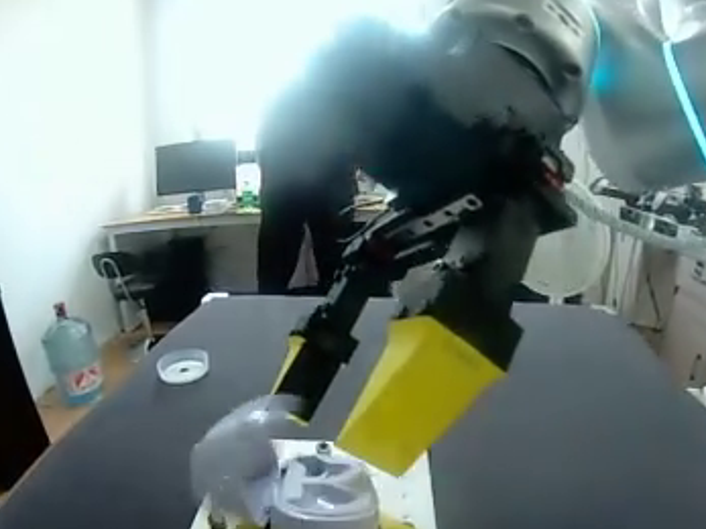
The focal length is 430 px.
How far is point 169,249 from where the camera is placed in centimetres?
239.2

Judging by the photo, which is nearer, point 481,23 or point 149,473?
point 481,23

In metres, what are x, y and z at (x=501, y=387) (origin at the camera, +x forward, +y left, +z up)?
(0.404, -0.153, -0.119)

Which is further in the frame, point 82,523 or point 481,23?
point 82,523

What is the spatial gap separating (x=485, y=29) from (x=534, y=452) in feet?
0.991

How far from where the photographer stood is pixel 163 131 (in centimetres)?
267.4

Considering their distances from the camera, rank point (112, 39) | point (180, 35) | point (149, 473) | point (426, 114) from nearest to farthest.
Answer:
point (426, 114) → point (149, 473) → point (112, 39) → point (180, 35)

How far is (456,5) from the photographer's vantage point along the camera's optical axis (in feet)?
0.620

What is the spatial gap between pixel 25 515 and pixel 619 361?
642mm

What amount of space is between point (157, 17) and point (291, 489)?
328.5 cm

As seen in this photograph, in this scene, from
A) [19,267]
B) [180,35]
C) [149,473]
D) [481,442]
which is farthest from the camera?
[180,35]

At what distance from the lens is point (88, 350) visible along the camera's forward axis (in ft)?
5.260

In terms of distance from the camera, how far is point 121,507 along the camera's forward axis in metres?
0.238

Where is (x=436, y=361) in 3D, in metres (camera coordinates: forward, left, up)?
(0.096, -0.020, -0.022)

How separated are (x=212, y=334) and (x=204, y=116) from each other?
2.567 meters

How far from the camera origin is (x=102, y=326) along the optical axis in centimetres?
215.4

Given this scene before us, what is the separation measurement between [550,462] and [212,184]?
100.16 inches

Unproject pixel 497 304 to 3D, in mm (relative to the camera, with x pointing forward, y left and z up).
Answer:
(102, -36, -9)

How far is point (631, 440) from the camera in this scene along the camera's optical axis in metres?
0.305

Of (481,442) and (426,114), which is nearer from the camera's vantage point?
(426,114)

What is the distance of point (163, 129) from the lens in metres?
2.669

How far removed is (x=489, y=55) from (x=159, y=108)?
2.992 m

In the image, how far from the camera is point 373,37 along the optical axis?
0.146 metres
